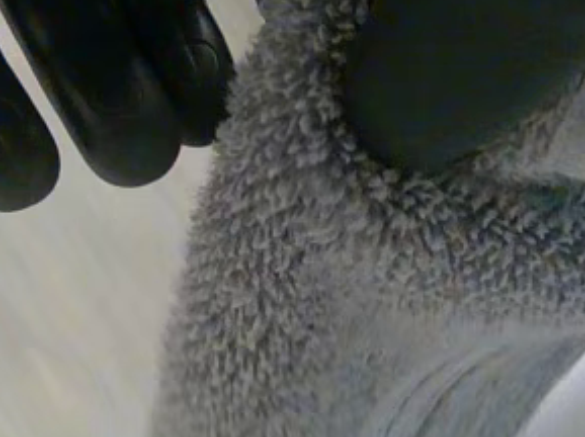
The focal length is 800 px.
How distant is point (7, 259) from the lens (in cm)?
57.6

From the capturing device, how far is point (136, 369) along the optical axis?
0.608 meters

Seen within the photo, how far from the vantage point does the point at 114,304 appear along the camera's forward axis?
601 mm

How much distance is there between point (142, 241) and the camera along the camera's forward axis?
1.990ft

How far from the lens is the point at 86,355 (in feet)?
1.955

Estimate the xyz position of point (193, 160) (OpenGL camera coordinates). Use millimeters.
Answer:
(-78, 45, -617)

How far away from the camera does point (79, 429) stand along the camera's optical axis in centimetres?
59.6

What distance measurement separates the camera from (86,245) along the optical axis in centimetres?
59.4

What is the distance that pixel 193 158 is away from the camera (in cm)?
61.7

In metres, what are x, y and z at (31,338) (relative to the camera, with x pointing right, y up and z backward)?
(-0.196, -0.090, -0.583)

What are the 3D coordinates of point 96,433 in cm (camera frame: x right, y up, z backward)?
(-15.0, -16.4, -60.0)

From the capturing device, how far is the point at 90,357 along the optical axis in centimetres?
59.7
